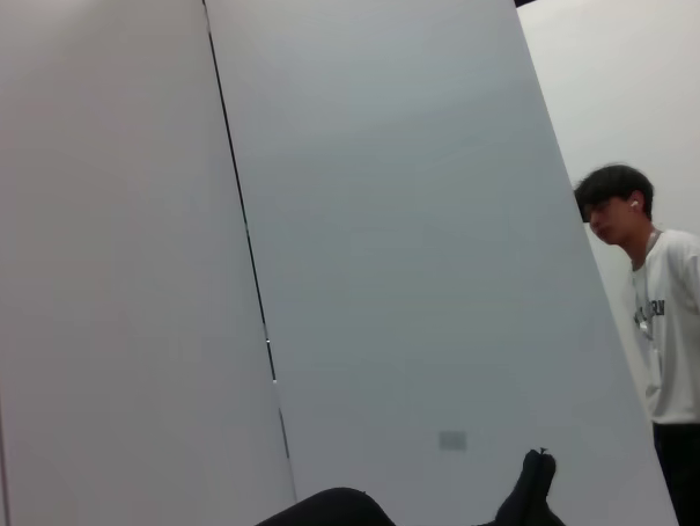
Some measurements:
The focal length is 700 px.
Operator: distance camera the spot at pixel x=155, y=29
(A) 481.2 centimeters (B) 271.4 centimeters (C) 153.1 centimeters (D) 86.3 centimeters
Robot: (D) 86.3 centimeters
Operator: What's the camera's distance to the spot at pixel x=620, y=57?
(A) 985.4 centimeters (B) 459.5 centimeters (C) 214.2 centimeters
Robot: (C) 214.2 centimeters
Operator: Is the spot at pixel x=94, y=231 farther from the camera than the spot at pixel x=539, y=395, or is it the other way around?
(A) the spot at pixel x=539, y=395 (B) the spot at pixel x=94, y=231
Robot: (A) the spot at pixel x=539, y=395
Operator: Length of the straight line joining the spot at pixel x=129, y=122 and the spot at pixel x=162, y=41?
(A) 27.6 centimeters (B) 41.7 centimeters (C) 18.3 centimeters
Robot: (C) 18.3 centimeters
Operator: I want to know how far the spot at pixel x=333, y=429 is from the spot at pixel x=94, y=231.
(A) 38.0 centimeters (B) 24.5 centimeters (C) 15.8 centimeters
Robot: (A) 38.0 centimeters
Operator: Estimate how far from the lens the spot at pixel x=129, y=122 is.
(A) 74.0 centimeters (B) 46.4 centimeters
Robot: (A) 74.0 centimeters
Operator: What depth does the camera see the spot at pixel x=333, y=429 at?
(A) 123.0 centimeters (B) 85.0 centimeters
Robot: (B) 85.0 centimeters
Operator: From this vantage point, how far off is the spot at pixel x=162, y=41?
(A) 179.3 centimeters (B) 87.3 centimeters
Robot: (B) 87.3 centimeters
